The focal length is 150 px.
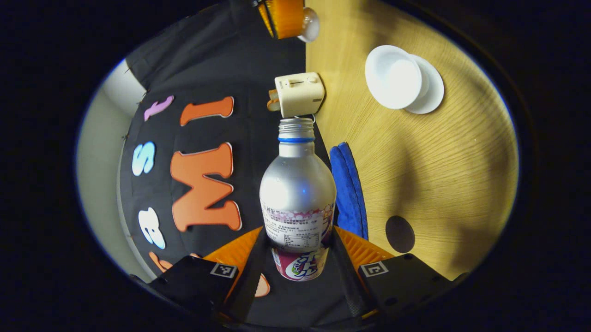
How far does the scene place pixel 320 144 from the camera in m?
0.585

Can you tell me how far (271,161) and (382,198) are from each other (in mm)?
403

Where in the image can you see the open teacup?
[394, 77]

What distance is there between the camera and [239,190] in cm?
48.4

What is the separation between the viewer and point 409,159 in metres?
0.171

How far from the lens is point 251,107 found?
0.523 metres

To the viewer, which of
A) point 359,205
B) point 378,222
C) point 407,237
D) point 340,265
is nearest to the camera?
point 340,265

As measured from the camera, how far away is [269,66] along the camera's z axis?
49.4cm

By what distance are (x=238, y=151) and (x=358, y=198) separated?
1.458ft

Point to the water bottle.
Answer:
[298, 193]

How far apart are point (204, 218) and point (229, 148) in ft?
1.037

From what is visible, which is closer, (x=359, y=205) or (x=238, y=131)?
(x=359, y=205)

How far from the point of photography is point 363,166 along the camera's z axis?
12.64 inches

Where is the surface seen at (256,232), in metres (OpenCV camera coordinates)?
(-0.036, 0.068, 0.122)

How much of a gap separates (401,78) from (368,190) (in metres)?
0.279

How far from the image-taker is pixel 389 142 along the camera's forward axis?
0.692 feet

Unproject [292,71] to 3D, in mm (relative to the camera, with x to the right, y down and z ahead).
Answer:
(-14, -487, 522)

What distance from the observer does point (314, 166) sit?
100 millimetres

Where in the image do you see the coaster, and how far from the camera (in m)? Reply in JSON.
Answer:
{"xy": [400, 234], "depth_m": 0.197}

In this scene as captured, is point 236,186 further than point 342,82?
Yes
